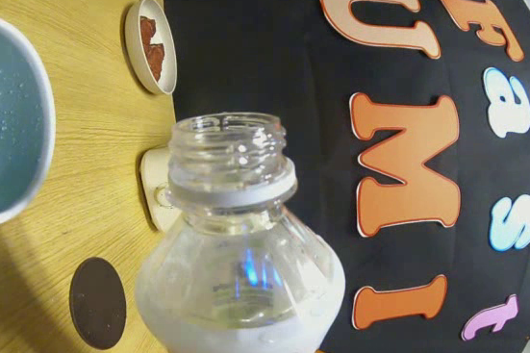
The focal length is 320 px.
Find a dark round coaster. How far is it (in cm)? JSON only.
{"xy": [97, 304], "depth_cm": 29.2}
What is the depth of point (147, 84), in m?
0.438
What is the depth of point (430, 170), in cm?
66.4
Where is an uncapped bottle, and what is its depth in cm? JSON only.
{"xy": [239, 276], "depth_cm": 7.9}
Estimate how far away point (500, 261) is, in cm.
73.9
